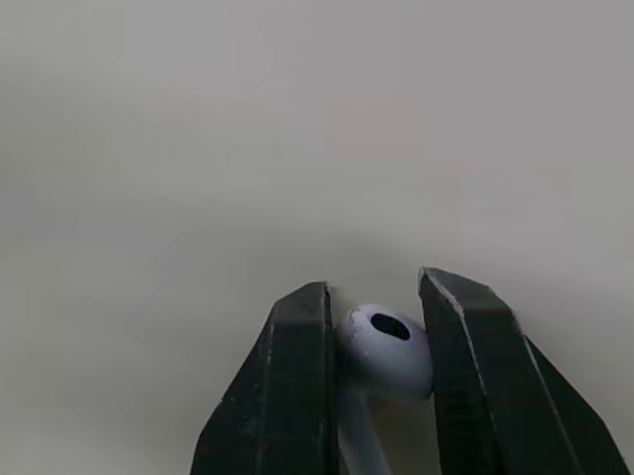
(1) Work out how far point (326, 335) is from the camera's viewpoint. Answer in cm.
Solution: I'd estimate 7.4 centimetres.
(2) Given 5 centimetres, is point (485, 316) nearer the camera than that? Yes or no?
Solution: No.
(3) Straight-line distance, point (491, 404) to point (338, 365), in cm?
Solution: ~2.8 centimetres
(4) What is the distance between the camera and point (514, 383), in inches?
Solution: That's 2.6 inches.
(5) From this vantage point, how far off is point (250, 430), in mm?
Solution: The camera is 64 millimetres from point (250, 430).
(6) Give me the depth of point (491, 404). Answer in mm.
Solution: It's roughly 64 millimetres from the lens.
